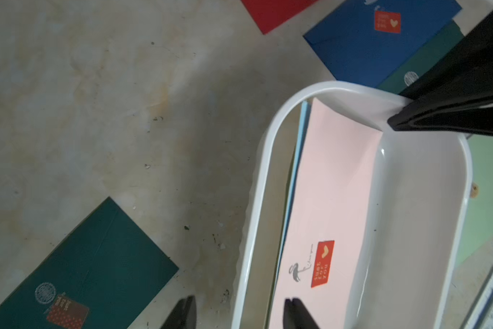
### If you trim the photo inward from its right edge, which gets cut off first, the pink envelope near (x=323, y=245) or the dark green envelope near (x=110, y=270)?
the pink envelope

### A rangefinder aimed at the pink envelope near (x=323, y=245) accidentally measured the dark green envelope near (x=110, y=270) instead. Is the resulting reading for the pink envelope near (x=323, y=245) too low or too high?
too high

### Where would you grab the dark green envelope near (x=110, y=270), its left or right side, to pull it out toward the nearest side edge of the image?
left

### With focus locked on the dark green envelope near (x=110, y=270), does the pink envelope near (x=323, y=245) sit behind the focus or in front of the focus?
in front of the focus

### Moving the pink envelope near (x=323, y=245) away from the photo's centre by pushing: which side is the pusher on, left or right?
left

